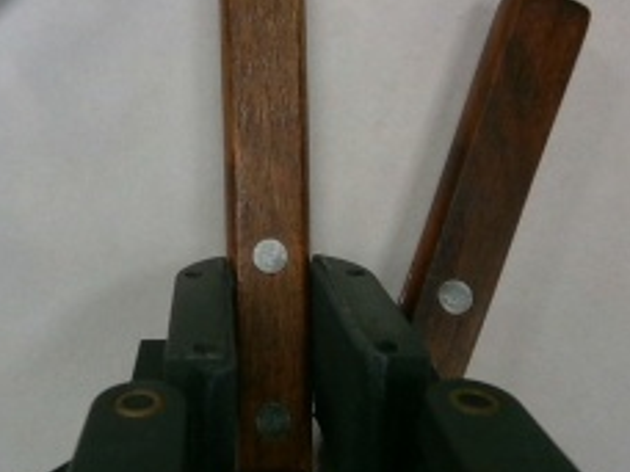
Input: camera to point 280,213 distance pls
Measure in mm.
Output: about 90 mm
Input: Which is closer to where the photo was taken from, point 73,376 or point 393,26?
Output: point 73,376
Input: Where along the depth axis is point 53,418, counting from the camera? Measure in mm.
Output: about 102 mm
Input: Taking depth into account, what's the distance between point 53,418 and point 393,26? Measure in mm.
Output: about 101 mm
Input: camera to point 261,100 longer than camera to point 407,208?
Output: no
Input: Depth to point 462,191, please. Measure in mm.
Output: about 110 mm
Input: What distance is there between point 73,376 and point 462,191? Measure in mm.
Output: about 77 mm
